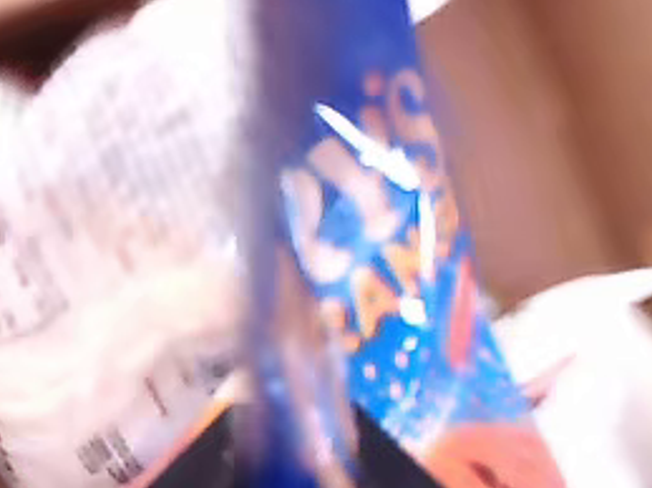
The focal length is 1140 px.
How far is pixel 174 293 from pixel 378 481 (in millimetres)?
107

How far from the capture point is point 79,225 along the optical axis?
0.202m

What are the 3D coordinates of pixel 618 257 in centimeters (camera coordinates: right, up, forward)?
(7.0, -0.3, 28.1)

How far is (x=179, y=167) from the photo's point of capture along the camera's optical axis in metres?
0.202

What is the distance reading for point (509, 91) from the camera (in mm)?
273

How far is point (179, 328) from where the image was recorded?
0.212 meters

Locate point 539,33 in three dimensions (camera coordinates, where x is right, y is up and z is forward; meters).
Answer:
(0.051, 0.050, 0.273)

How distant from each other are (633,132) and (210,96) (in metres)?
0.110

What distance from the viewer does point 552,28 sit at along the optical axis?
27.2 centimetres

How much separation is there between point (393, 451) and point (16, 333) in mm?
111

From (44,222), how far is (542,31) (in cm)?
13.4

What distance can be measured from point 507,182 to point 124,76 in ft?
0.366

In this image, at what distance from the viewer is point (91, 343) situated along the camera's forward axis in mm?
210

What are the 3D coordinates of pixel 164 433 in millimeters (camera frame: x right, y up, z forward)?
(-31, -36, 219)

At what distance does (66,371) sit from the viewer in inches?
8.30

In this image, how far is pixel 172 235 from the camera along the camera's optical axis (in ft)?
0.676

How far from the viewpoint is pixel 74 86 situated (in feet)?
0.630

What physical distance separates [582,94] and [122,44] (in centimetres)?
12.4
